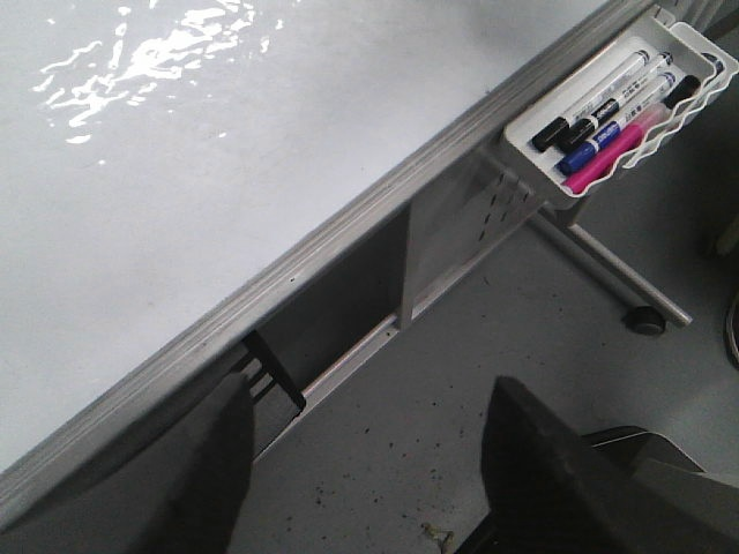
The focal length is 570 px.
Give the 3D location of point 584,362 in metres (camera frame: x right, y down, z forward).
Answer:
(0.407, 0.207, 1.087)

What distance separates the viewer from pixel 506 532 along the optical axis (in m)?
0.100

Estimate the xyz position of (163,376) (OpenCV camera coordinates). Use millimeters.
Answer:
(-92, 55, 254)

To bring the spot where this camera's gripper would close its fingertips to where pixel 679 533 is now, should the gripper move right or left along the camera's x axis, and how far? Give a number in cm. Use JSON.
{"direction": "right", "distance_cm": 3.6}

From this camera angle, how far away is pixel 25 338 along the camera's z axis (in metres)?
0.223

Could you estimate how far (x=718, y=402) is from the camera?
1.049 m

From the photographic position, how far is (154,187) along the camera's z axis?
234 millimetres

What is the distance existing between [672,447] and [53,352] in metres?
0.922

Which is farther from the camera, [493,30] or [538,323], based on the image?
[538,323]

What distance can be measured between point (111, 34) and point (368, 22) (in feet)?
0.368

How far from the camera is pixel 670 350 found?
1092mm

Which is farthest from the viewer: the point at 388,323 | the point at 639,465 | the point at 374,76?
the point at 639,465

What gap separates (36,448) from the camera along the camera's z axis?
0.772 ft

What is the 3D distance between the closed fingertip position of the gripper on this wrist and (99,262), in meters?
0.159

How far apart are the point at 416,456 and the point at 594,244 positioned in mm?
525

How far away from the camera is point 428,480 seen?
39.65 inches

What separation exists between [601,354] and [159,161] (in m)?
1.035

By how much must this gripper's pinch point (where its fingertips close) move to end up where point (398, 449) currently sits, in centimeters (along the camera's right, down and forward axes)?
(5.2, 32.0, 91.3)

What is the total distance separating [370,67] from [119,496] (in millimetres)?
236

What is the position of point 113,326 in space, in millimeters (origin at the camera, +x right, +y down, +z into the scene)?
(-107, 30, 239)

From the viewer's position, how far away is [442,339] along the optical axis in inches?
43.91

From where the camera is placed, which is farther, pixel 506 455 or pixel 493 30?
pixel 493 30

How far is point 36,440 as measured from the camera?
235 millimetres

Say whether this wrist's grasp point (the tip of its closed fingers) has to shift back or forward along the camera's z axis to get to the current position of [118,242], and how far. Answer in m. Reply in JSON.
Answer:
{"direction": "forward", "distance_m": 0.115}

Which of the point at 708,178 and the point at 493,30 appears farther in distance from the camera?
the point at 708,178

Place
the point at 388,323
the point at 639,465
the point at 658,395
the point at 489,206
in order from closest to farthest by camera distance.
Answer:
the point at 489,206
the point at 388,323
the point at 639,465
the point at 658,395

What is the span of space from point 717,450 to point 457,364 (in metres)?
0.471
